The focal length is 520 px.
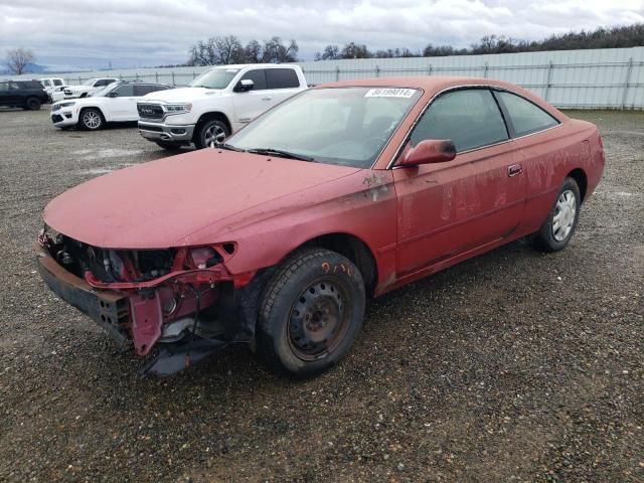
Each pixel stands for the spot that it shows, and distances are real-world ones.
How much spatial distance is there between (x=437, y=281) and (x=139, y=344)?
8.20 ft

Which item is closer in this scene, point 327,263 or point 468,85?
point 327,263

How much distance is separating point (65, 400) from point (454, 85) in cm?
316

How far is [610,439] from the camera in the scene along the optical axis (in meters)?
2.38

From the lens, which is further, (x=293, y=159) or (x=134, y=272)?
(x=293, y=159)

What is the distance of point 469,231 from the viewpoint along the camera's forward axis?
3.56 meters

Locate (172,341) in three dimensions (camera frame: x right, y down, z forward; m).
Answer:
(-0.71, 0.48, 2.46)

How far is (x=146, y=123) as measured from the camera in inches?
416

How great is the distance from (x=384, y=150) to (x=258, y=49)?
2145 inches

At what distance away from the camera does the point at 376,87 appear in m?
3.71

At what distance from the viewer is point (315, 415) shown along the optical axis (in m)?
2.59

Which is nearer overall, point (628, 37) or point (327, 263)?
point (327, 263)

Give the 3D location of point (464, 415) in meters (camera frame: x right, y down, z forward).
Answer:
(0.71, 0.86, 2.56)

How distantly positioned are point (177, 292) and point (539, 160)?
3.01 metres

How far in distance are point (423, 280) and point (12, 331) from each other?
2.98m

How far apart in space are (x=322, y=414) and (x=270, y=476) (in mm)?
465

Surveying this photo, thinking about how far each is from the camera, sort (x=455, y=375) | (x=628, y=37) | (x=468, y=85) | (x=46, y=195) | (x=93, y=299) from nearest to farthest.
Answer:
1. (x=93, y=299)
2. (x=455, y=375)
3. (x=468, y=85)
4. (x=46, y=195)
5. (x=628, y=37)

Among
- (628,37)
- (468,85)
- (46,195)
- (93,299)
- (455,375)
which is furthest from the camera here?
(628,37)

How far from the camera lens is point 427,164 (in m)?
3.19

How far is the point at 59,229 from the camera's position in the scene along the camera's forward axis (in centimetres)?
265

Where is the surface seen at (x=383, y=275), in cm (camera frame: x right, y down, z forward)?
(37, 20, 312)

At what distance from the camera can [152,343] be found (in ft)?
7.72

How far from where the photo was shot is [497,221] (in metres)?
3.77
